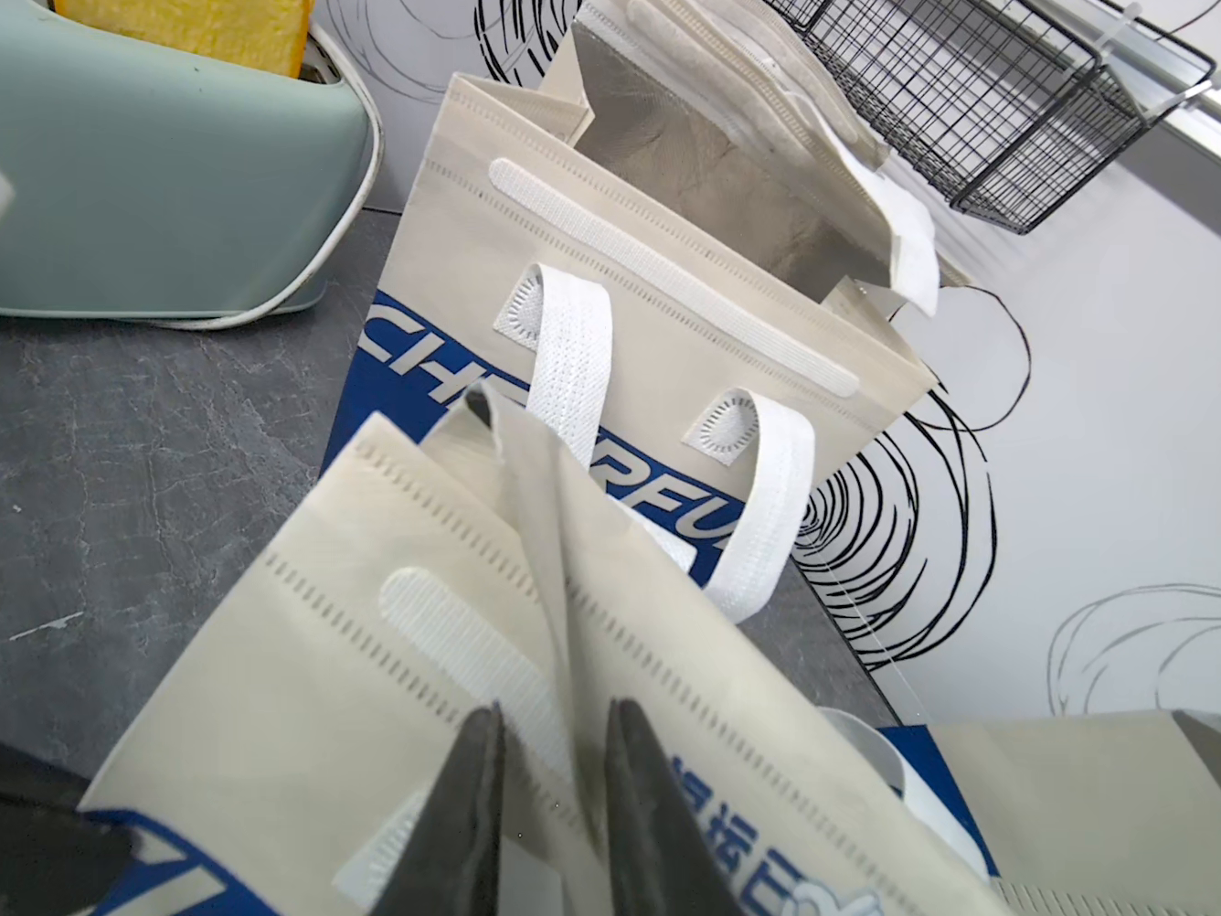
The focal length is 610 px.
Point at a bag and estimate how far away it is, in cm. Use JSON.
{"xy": [521, 218], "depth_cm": 20.6}
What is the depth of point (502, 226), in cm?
20.9
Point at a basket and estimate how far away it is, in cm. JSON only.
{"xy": [996, 69], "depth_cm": 46.4}
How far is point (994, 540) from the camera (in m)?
0.506
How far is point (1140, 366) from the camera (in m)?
0.437
